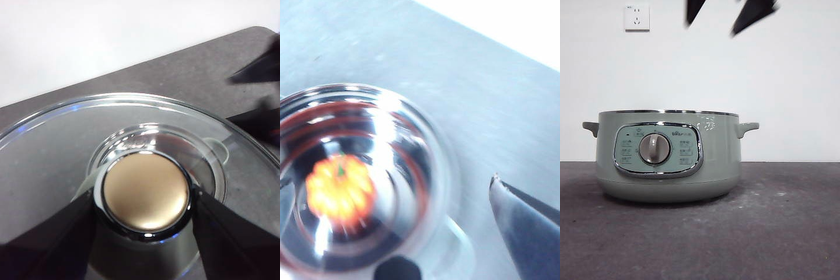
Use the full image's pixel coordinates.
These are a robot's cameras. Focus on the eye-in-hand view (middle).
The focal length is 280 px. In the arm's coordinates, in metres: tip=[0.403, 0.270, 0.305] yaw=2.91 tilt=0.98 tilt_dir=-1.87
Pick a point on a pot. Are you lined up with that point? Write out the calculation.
Pot: at (397, 137)
Where the gripper would land if lowered vertically: (373, 259)
Gap right in the picture ≈ 0.024 m
Gap up in the picture ≈ 0.139 m
Picture right, in the arm's axes = (cos(yaw), sin(yaw)) = (cos(2.91), sin(2.91)) = (-0.973, 0.230)
Picture up, in the arm's axes = (-sin(yaw), cos(yaw)) = (-0.230, -0.973)
Move = gap right * picture right + gap up * picture up = 0.024 * (-0.973, 0.230) + 0.139 * (-0.230, -0.973) = (-0.055, -0.130) m
New position = tip + move = (0.403, 0.270) + (-0.055, -0.130) = (0.348, 0.140) m
Length of the move = sqrt((-0.055)^2 + (-0.130)^2) = 0.141 m
Lined up (within 0.02 m)? 0.141 >= 0.02, so no
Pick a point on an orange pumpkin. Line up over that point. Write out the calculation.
Orange pumpkin: at (341, 190)
Where the gripper would land if lowered vertically: (373, 259)
Gap right in the picture ≈ -0.039 m
Gap up in the picture ≈ 0.066 m
Picture right, in the arm's axes = (cos(yaw), sin(yaw)) = (cos(2.91), sin(2.91)) = (-0.973, 0.230)
Picture up, in the arm's axes = (-sin(yaw), cos(yaw)) = (-0.230, -0.973)
Move = gap right * picture right + gap up * picture up = -0.039 * (-0.973, 0.230) + 0.066 * (-0.230, -0.973) = (0.023, -0.073) m
New position = tip + move = (0.403, 0.270) + (0.023, -0.073) = (0.426, 0.197) m
Length of the move = sqrt(0.023^2 + (-0.073)^2) = 0.077 m
Lined up before moving (within 0.02 m)? 0.077 >= 0.02, so no
